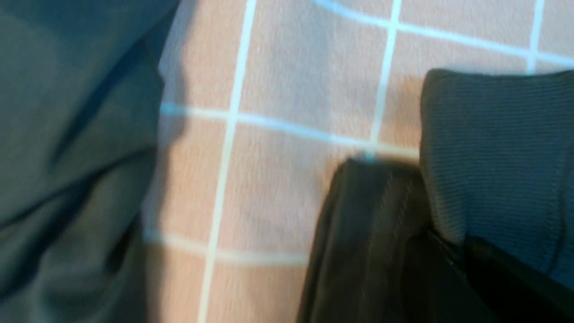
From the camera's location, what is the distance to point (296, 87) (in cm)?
12.5

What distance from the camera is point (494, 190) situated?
0.386 feet

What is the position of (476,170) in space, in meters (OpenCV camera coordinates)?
(0.054, 0.001, 0.118)

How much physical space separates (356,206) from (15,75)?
102 mm

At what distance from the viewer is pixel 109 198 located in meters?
0.112

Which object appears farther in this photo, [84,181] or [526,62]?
[526,62]

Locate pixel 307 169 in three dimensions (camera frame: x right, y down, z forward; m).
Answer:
(0.006, 0.001, 0.127)

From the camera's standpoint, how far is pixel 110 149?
0.112 meters

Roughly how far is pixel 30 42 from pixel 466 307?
126 millimetres

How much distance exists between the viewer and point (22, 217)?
10.9cm

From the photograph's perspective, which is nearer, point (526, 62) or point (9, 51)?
point (9, 51)

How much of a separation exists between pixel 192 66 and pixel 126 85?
0.020 meters

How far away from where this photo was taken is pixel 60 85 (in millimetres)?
109

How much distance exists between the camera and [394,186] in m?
0.126

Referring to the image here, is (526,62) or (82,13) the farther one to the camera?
(526,62)

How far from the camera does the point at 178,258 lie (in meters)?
0.121

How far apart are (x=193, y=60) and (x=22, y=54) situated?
1.78 inches
